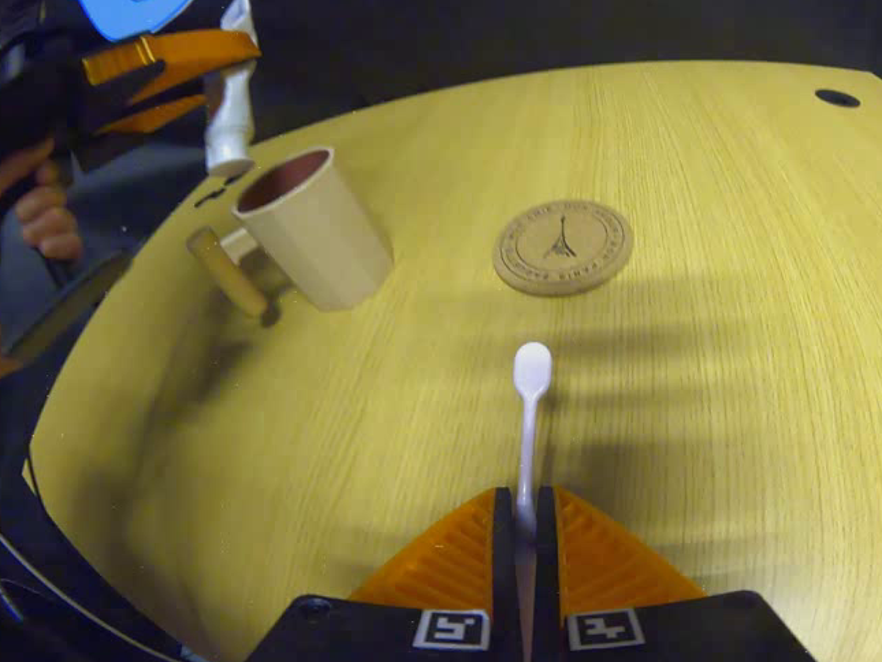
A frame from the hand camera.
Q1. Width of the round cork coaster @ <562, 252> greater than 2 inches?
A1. yep

